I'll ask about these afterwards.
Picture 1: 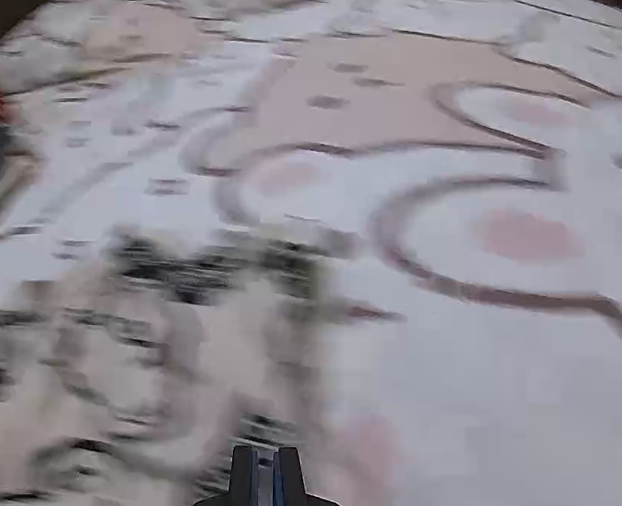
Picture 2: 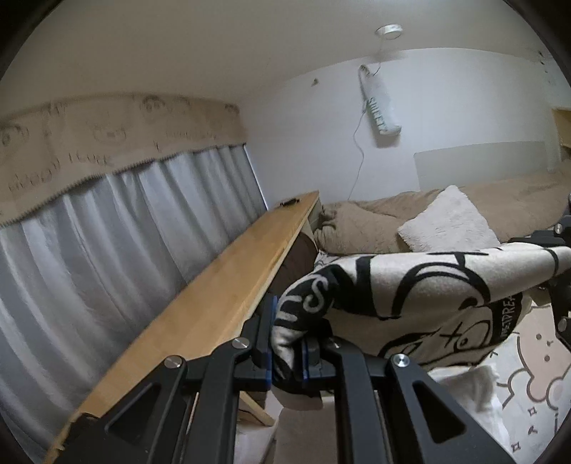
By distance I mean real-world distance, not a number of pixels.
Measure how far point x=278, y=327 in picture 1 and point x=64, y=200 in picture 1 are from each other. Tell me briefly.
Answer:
Around 31.1 centimetres, point to point.
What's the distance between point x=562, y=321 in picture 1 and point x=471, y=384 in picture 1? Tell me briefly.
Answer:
approx 6.0 centimetres
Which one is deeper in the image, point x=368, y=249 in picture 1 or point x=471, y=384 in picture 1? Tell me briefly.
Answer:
It would be point x=368, y=249 in picture 1.
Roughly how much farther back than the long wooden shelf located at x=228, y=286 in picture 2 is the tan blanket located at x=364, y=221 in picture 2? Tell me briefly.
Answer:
About 36.7 centimetres further away.
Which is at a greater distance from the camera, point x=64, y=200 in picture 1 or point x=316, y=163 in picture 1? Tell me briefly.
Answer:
It would be point x=64, y=200 in picture 1.
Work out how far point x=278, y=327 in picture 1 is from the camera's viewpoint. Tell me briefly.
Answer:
Roughly 22.9 centimetres.
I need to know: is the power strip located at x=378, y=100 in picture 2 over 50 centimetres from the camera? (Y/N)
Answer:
Y
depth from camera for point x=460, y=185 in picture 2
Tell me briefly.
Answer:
It's about 85.8 centimetres away.
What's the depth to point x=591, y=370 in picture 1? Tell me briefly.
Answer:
Looks like 18.2 centimetres.
